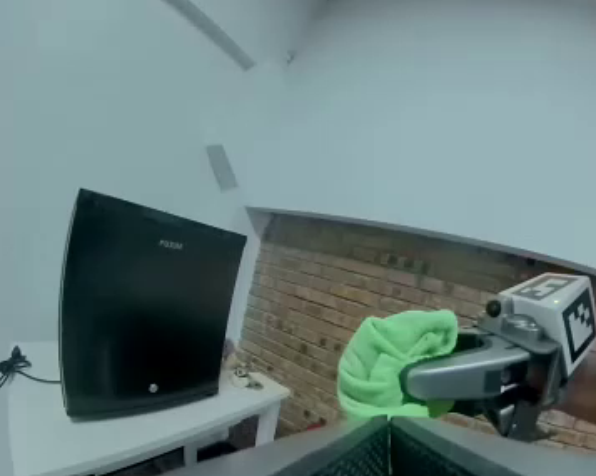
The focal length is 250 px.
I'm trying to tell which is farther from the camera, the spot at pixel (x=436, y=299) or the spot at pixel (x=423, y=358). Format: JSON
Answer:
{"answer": "spot at pixel (x=436, y=299)"}
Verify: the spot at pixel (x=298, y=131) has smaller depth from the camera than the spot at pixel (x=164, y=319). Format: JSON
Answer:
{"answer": false}
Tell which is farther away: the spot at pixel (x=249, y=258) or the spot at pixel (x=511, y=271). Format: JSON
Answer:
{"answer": "spot at pixel (x=249, y=258)"}
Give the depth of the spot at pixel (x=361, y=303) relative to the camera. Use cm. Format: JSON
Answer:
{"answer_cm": 94.6}
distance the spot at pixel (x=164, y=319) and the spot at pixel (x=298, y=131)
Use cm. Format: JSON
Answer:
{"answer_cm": 95.2}
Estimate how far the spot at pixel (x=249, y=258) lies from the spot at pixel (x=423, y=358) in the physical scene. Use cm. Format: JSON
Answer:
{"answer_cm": 120.9}
